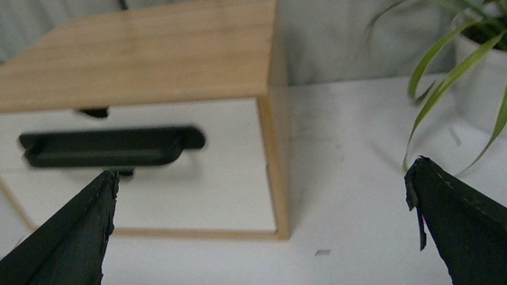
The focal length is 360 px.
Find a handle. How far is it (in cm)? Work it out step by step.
Pixel: (125, 150)
Edge pixels: (111, 130), (113, 168)
Span in pixels = √((113 - 111)² + (168 - 130)²) = 38 px
Physical span ≈ 3.7 cm
Depth = focal length × physical span / span in pixels = 360 × 3.7 / 38 = 35.1 cm
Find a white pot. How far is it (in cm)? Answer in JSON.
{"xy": [480, 89], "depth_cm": 47.5}
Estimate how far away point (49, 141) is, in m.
0.369
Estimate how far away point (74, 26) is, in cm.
55.3
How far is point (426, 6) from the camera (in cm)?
55.6
